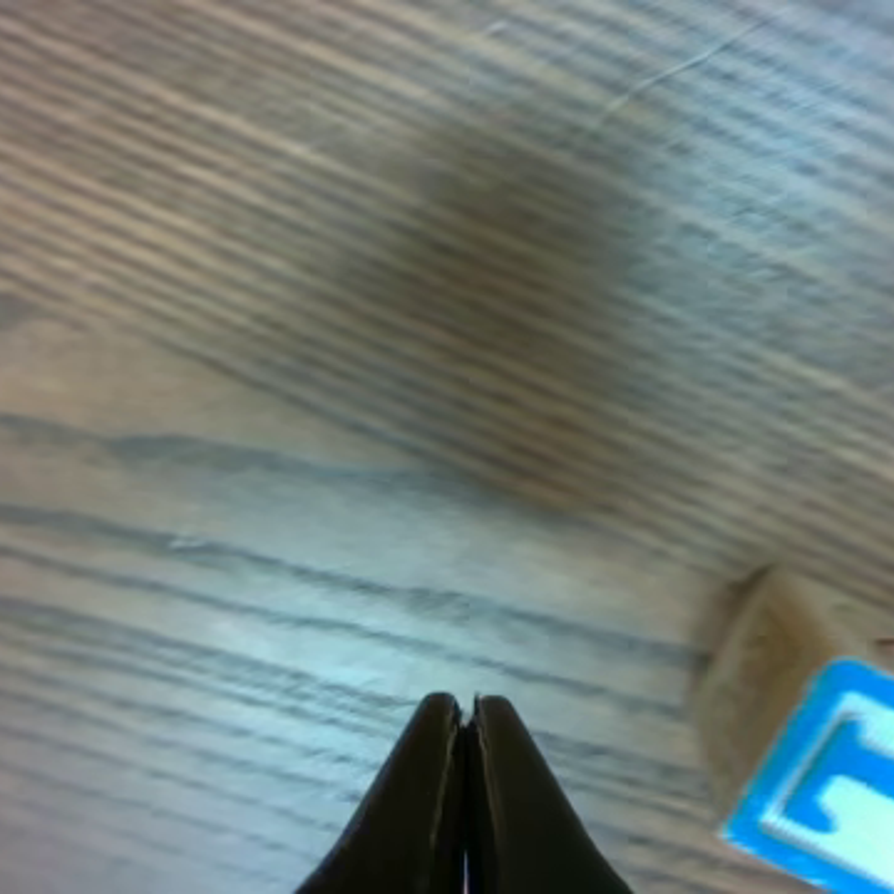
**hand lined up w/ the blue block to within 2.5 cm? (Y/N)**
N.

